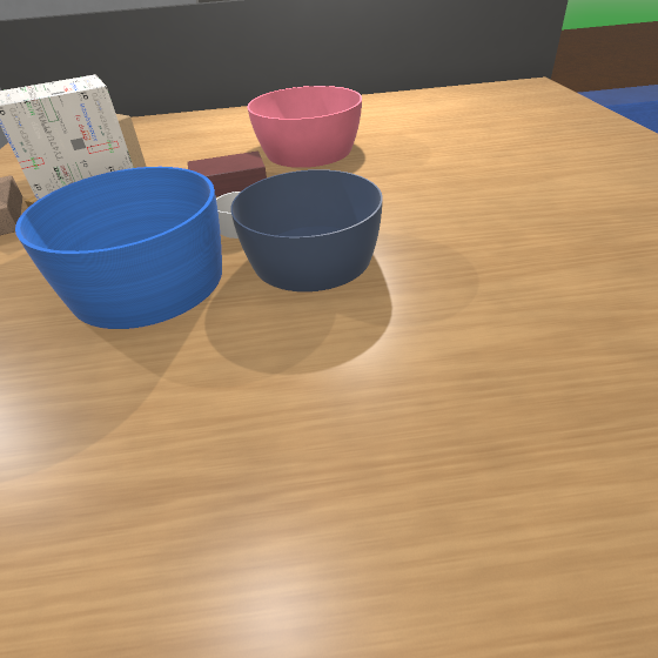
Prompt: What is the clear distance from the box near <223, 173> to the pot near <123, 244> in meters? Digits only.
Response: 0.097

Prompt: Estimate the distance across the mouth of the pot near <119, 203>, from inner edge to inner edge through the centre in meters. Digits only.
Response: 0.153

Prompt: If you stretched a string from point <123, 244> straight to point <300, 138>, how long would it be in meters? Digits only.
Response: 0.260

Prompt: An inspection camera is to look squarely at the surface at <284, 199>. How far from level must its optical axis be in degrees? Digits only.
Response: 8

